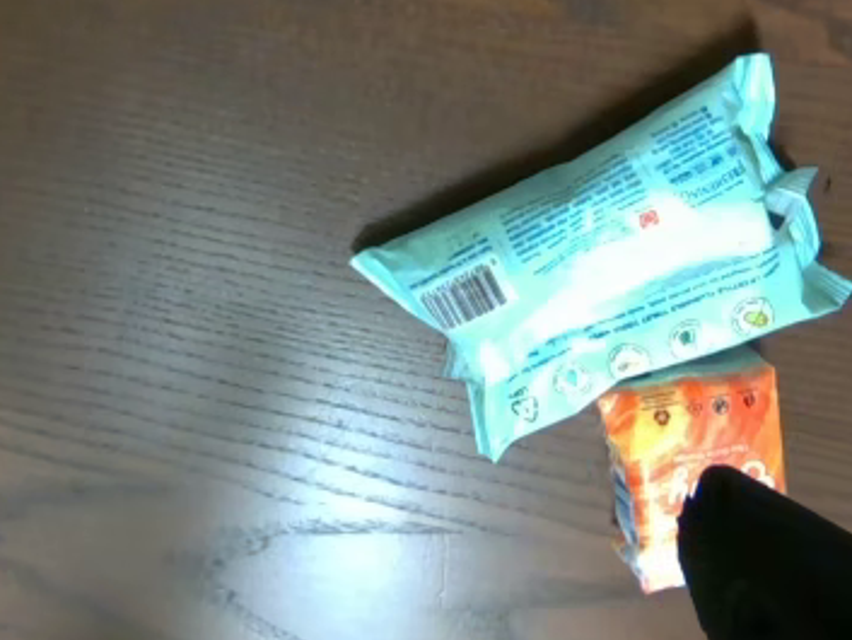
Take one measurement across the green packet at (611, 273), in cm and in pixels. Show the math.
Physical span ≈ 12.2 cm
Edge pixels: (449, 357), (814, 169)
Span in the image = √((814 - 449)² + (357 - 169)²) = 411 px
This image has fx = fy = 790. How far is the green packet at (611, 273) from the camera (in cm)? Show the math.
Depth = focal length × physical span / span in the image = 790 × 12.2 / 411 = 23.5 cm
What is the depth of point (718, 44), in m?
0.235
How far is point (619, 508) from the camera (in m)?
0.257
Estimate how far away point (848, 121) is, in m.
0.239
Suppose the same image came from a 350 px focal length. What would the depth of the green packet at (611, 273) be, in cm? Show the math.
Depth = focal length × physical span / span in the image = 350 × 12.2 / 411 = 10.4 cm
